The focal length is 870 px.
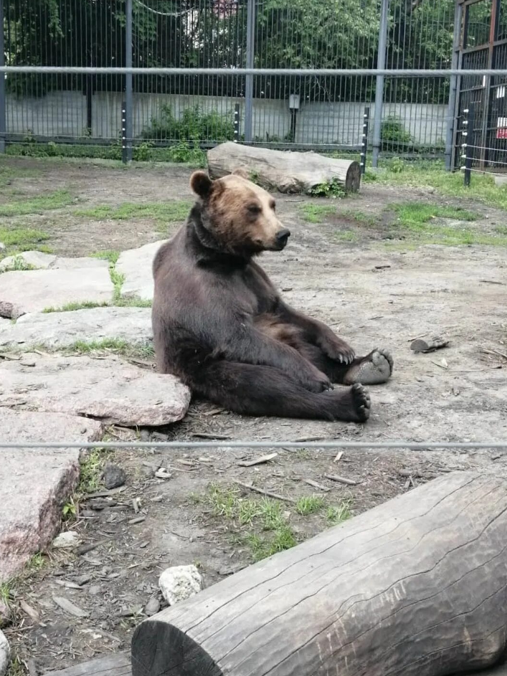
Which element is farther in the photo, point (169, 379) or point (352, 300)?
point (352, 300)

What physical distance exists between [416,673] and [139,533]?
1.29 meters

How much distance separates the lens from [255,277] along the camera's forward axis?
203 inches

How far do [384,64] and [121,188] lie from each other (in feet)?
23.3

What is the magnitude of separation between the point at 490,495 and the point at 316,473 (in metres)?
1.09

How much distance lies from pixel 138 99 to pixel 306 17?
14.2 ft

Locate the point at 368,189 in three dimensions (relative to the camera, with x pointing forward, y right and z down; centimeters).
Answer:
(1445, 192, -247)

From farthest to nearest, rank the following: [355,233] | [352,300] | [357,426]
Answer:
[355,233]
[352,300]
[357,426]

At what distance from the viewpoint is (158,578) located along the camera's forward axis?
3095mm

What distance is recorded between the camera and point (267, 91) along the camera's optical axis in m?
20.8

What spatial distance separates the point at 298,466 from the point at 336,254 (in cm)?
585

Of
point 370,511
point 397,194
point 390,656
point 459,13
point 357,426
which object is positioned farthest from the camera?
point 459,13

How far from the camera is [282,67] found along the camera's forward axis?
20567mm

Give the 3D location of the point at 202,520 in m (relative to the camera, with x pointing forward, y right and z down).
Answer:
(3.47, -0.20, 0.73)

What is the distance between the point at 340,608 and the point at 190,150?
17.8m

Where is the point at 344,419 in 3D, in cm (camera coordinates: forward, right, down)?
(441, 46, 42)

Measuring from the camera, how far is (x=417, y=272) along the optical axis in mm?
8463

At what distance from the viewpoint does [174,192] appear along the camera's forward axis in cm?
1357

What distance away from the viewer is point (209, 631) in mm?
2265

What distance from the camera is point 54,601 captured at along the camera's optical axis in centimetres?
297

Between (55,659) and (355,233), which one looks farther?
(355,233)

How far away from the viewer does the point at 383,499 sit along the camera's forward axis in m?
3.61

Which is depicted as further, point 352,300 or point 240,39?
point 240,39
